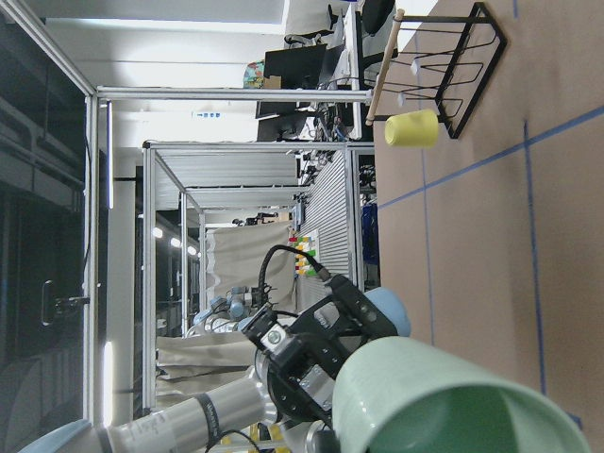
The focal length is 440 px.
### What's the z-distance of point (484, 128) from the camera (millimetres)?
805 millimetres.

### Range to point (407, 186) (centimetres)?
120.7 centimetres.

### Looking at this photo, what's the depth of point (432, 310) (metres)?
1.060 metres.

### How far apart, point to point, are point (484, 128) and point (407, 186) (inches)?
16.2 inches.

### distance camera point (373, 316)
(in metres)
0.441 metres.

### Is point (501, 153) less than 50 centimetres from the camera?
No.

